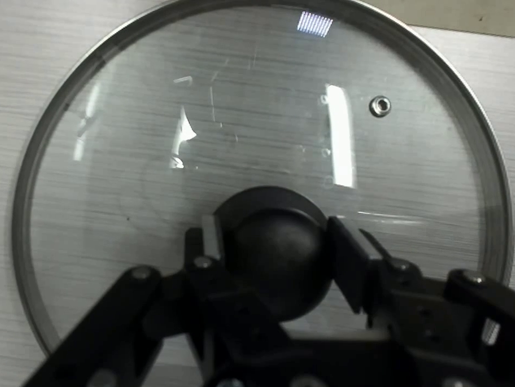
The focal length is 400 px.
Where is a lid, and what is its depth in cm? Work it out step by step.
Pixel: (234, 96)
Opposite edges: (15, 190), (485, 118)
Size in the image = sqrt((485 - 15)^2 + (190 - 118)^2) = 475 px
True size ≈ 23.8 cm
Distance = focal length * true size / size in the image = 400 * 23.8 / 475 = 20.0 cm
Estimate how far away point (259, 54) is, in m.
0.196
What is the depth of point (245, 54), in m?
0.196
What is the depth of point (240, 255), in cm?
15.6
